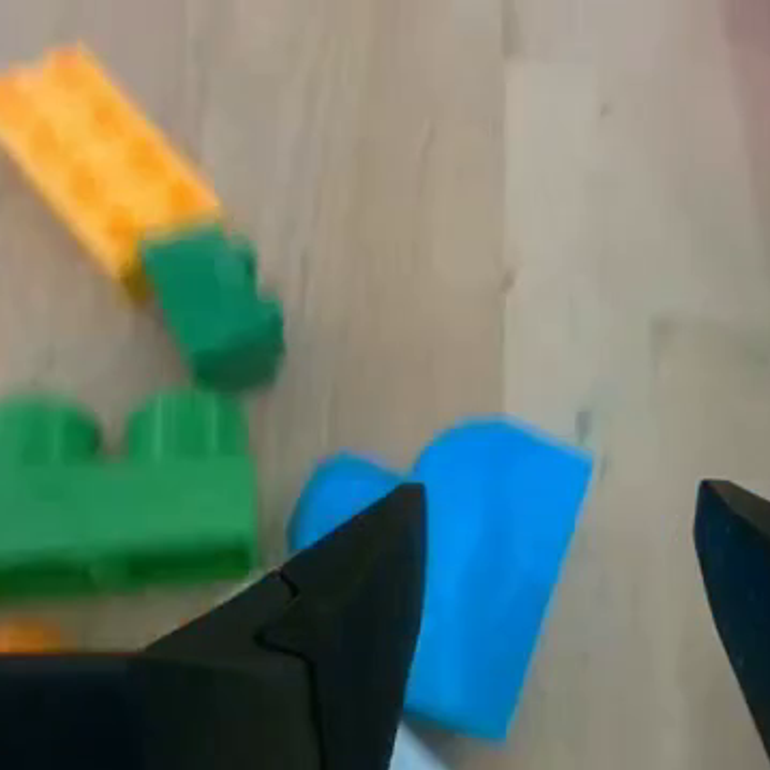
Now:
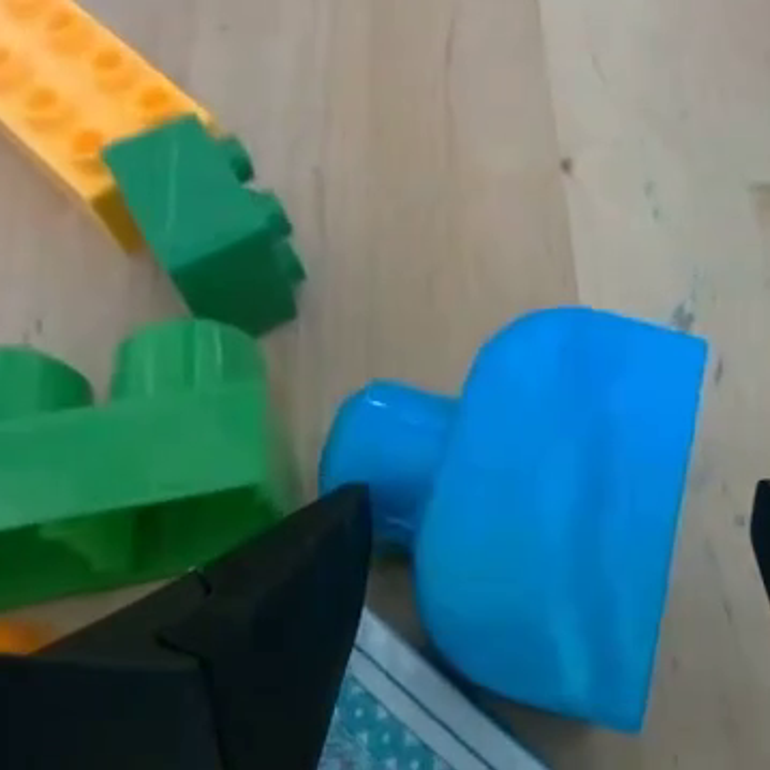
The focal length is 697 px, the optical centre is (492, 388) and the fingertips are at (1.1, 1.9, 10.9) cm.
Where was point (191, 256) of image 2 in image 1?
[207, 344]
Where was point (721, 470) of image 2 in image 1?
[592, 553]
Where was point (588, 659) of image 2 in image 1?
[471, 686]
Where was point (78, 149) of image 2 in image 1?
[109, 219]
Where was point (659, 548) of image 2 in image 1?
[535, 608]
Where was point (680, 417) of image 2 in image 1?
[564, 515]
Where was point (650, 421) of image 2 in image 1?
[545, 524]
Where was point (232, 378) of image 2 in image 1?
[225, 451]
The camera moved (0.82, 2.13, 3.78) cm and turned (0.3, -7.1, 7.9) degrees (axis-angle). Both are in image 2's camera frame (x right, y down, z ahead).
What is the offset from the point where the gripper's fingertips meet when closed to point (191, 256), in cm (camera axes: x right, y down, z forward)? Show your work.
Match in image 1: (207, 344)
Lens distortion: small
Corrected for the turn = (207, 344) rotated by (-0.3, 7.1, -7.9) degrees = (300, 382)
Parallax in y = 382 - 256 = 126 px
Pixels from centre = 382 - 388 = -6 px
Depth = (focal length × move down - pixels from centre × move ahead) / parallax = (697 × 2.13 - (-6) × 3.78) / 126 = (1484.61 - (-22.68)) / 126 = 1507.29 / 126 = 12.0 cm
Right of the camera = (x - centre x) × depth / focal length = (191 - 492) × 12.0 / 697 = -5.2 cm
Down from the camera = (y - centre y) × depth / focal length = (256 - 388) × 12.0 / 697 = -2.3 cm
Offset = (right, down, depth) - fingertips = (-5.2, -2.3, 12.0) - (1.1, 1.9, 10.9) = (-6.3, -4.2, 1.1) cm
Between the fingers? no
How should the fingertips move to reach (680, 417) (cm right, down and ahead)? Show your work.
Match in image 1: (564, 515)
Lens distortion: small
Corrected for the turn = (564, 515) rotated by (-0.3, 7.1, -7.9) degrees = (670, 504)
Parallax in y = 504 - 417 = 87 px
Pixels from centre = 504 - 388 = 116 px
Depth = (focal length × move down - pixels from centre × move ahead) / parallax = (697 × 2.13 - 116 × 3.78) / 87 = (1484.61 - 438.48) / 87 = 1046.13 / 87 = 12.0 cm
Right of the camera = (x - centre x) × depth / focal length = (680 - 492) × 12.0 / 697 = 3.2 cm
Down from the camera = (y - centre y) × depth / focal length = (417 - 388) × 12.0 / 697 = 0.5 cm
Offset = (right, down, depth) - fingertips = (3.2, 0.5, 12.0) - (1.1, 1.9, 10.9) = (2.1, -1.4, 1.1) cm
Between the fingers? maybe
